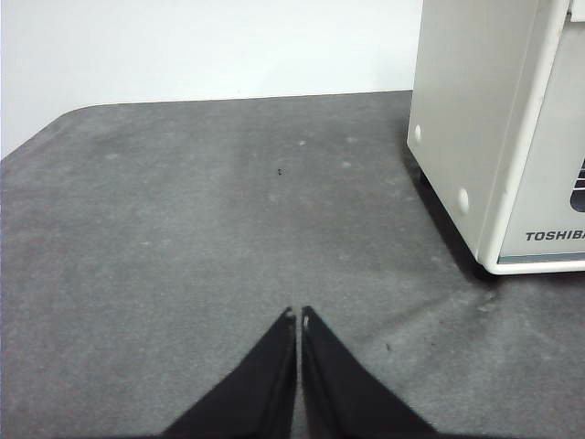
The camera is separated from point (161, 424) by 222 millimeters.
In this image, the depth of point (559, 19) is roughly 186 millimeters.
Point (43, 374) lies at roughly 252 millimeters from the camera.
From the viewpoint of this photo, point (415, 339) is 262 millimeters away.
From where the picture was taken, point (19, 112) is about 698 millimeters away.
